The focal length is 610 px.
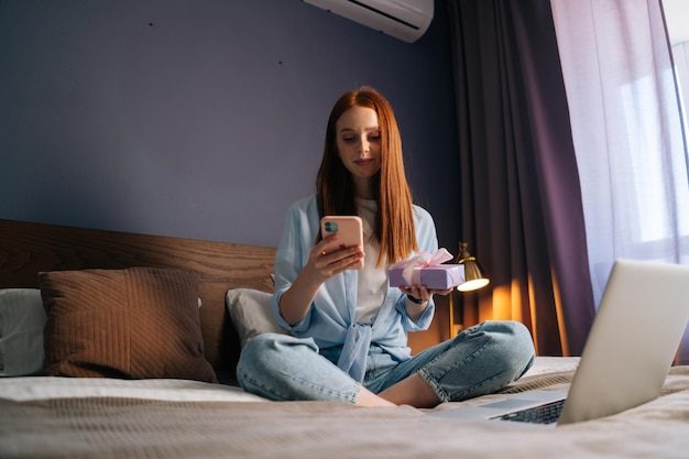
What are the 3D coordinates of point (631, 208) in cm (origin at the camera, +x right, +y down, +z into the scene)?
(119, -9, 252)

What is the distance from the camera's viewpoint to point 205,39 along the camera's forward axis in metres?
2.51

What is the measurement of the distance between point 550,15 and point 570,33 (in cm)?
17

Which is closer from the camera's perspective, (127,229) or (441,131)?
(127,229)

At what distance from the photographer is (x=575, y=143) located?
2742 mm

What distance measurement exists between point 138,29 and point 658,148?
6.91 feet

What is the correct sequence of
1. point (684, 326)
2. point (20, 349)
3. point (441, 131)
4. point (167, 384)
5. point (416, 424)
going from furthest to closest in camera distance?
point (441, 131)
point (20, 349)
point (167, 384)
point (684, 326)
point (416, 424)

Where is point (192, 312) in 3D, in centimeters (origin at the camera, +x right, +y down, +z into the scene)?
(-47, 25, 186)

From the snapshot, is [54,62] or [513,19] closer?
[54,62]

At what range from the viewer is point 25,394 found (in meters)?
1.16

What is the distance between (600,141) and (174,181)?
5.97 feet

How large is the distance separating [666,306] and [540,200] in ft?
6.53

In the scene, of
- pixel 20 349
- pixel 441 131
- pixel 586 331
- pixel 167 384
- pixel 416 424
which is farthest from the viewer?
pixel 441 131

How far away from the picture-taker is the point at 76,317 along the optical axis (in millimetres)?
1614

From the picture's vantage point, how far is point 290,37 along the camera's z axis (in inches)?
110

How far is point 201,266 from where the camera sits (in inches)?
88.3

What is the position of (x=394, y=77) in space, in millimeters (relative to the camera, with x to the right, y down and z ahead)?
(264, -801, 3207)

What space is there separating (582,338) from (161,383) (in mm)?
1859

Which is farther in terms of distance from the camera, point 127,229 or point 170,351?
point 127,229

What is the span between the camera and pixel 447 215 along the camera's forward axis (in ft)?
10.8

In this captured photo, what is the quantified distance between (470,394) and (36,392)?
0.89 metres

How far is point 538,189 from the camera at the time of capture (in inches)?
114

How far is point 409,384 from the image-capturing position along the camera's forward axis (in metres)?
1.33
